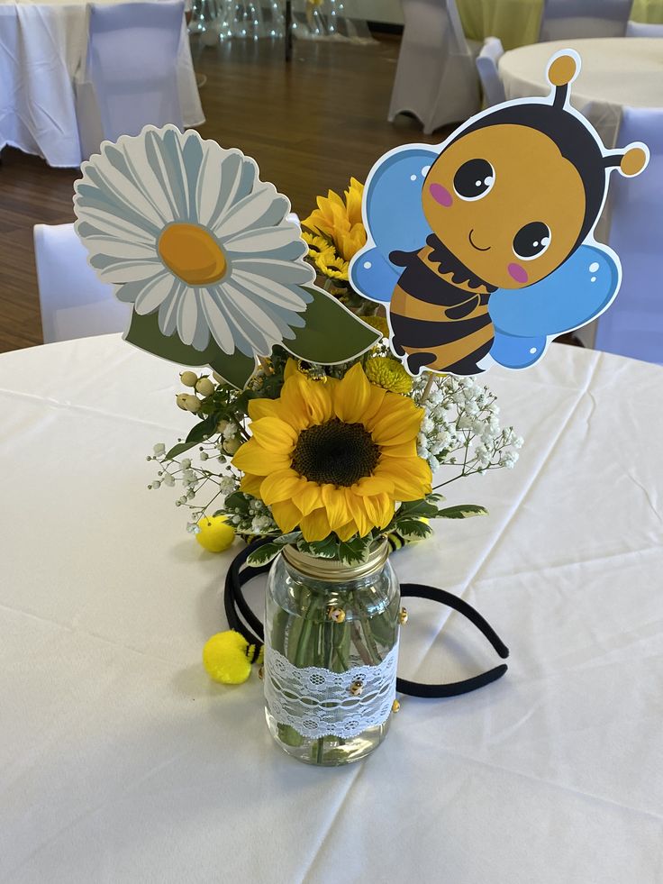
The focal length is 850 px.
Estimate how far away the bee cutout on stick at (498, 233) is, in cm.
62.5
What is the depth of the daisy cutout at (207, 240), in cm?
62.6
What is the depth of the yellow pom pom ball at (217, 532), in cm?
104.6
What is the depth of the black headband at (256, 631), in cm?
94.1
